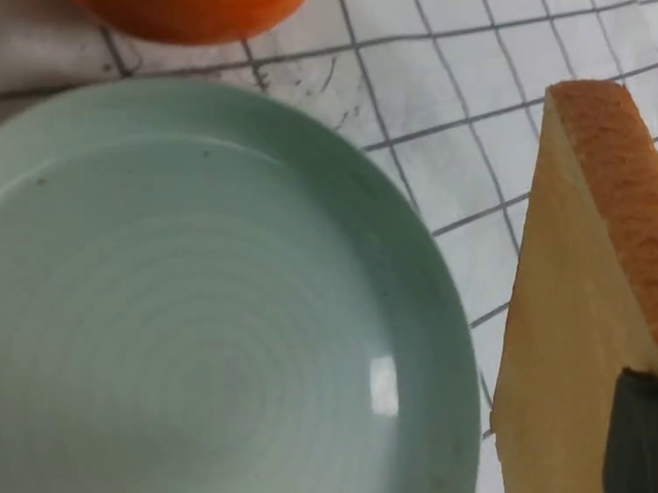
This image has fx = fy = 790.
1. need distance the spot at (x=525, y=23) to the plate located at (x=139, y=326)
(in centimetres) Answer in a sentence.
From the spot at (x=525, y=23) to the plate located at (x=139, y=326) it is 27.4cm.
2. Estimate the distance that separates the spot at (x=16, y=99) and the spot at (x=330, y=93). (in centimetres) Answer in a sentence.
The straight-line distance between the spot at (x=16, y=99) and the spot at (x=330, y=93) is 11.7cm.
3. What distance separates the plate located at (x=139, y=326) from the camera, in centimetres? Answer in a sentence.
Measured from the camera, the plate located at (x=139, y=326) is 22.8cm away.
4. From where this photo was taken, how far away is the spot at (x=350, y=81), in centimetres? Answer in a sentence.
The camera is separated from the spot at (x=350, y=81) by 31.3cm.
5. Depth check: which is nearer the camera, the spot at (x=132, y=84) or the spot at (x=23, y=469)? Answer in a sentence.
Between the spot at (x=132, y=84) and the spot at (x=23, y=469), the lens is nearest to the spot at (x=23, y=469).
